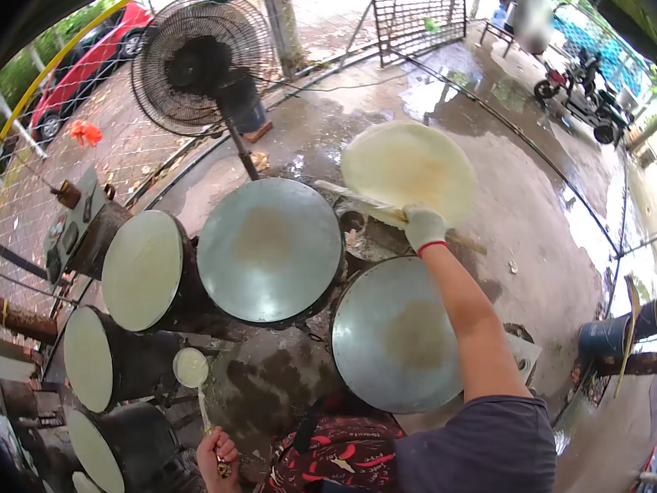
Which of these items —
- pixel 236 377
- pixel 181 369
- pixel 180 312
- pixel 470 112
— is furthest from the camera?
pixel 470 112

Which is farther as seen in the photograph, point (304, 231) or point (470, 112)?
point (470, 112)

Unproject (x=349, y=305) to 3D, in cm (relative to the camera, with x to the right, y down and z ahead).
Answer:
(4.9, 13.9, 60.3)

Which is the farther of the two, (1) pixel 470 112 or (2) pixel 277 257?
(1) pixel 470 112

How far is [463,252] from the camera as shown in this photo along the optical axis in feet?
4.75

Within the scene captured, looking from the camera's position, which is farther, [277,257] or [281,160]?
[281,160]

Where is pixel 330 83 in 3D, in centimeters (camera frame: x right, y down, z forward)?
(-0.7, -149.4, 204.7)

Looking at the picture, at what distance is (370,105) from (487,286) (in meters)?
1.73

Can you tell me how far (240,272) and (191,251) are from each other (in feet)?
0.71

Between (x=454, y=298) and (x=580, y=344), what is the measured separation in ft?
7.09

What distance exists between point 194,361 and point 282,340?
2.852 ft

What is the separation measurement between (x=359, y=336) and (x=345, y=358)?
6.3cm

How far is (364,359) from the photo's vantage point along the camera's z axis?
560 millimetres

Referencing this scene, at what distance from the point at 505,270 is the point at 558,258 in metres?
0.64

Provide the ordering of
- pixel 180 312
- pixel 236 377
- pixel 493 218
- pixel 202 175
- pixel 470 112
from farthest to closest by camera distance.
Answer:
pixel 470 112
pixel 202 175
pixel 493 218
pixel 236 377
pixel 180 312

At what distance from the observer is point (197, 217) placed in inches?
65.52

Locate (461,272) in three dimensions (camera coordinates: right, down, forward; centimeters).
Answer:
(22.5, 4.4, 40.0)

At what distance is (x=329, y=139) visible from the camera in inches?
73.20

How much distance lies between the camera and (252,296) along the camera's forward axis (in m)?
0.62

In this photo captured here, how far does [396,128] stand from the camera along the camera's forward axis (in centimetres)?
71.4

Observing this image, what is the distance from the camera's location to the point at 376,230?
0.95 m

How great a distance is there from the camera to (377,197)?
2.062ft

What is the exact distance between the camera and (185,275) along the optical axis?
2.175 ft
